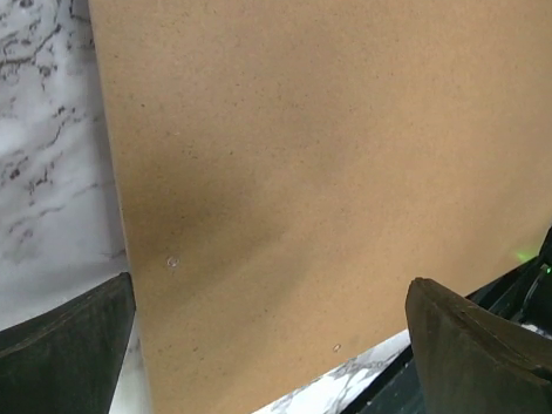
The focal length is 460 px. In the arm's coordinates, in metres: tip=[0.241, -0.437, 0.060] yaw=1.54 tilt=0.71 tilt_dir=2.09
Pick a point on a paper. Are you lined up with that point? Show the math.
Paper: pixel (342, 123)
Spot straight below the gripper: (226, 247)
Gap right in the picture ≈ 0.053 m
Gap up in the picture ≈ 0.038 m
Picture right, in the arm's axes = (cos(yaw), sin(yaw)) = (cos(1.54), sin(1.54)) = (0.031, 1.000)
Picture up, in the arm's axes = (-sin(yaw), cos(yaw)) = (-1.000, 0.031)
Move = gap right · picture right + gap up · picture up = 0.053 · (0.031, 1.000) + 0.038 · (-1.000, 0.031) = (-0.036, 0.054) m
Goal = tip + move = (0.241, -0.437) + (-0.036, 0.054) = (0.205, -0.383) m
Length of the move = √((-0.036)² + 0.054²) = 0.065 m
Lined up (within 0.02 m)? 0.065 ≥ 0.02, so no
